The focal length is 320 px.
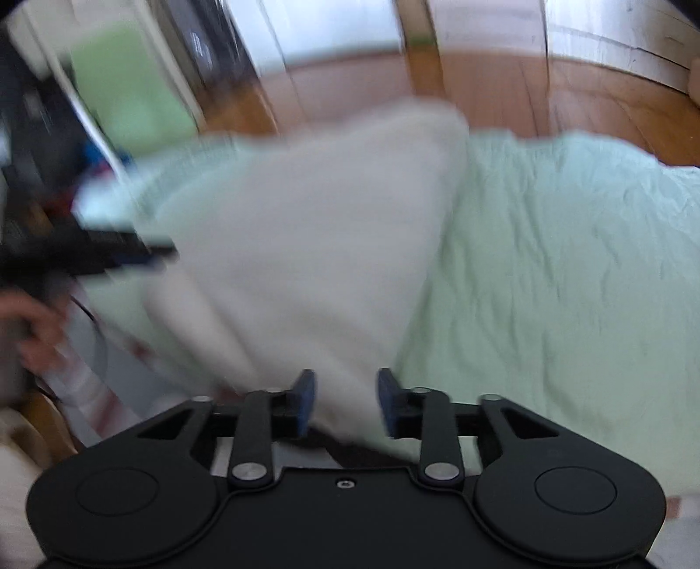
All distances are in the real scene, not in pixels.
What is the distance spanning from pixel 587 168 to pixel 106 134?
1219 millimetres

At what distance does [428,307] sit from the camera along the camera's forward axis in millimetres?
294

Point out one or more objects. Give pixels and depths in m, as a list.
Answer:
- green board [127,88]: 0.734 m
- quilt [568,272]: 0.266 m

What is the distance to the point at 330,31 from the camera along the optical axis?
117.4 centimetres

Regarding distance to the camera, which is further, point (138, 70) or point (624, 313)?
point (138, 70)

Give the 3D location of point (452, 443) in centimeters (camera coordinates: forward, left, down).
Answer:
(6.8, -2.5, 3.1)

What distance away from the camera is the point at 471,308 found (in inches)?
11.02

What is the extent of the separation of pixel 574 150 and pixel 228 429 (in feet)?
1.684

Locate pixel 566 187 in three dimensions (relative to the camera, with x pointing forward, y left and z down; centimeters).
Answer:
(32.3, -28.0, -14.9)

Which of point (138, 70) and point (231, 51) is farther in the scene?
point (231, 51)

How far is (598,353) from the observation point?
0.695ft

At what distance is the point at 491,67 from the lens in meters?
0.774

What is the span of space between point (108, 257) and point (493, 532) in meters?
0.306

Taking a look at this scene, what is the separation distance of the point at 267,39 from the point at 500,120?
1586 mm

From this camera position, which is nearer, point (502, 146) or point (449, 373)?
point (449, 373)

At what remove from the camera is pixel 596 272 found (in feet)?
0.833

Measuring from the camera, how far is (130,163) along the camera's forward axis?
2.498 feet

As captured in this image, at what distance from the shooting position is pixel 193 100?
1.064m
